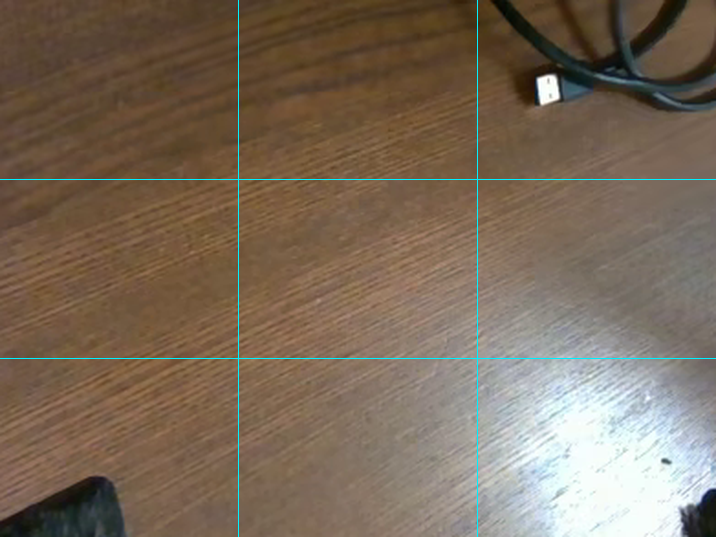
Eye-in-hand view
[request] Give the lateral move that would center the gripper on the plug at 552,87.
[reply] Right: 59 millimetres
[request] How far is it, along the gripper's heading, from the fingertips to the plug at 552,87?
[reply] 208 millimetres
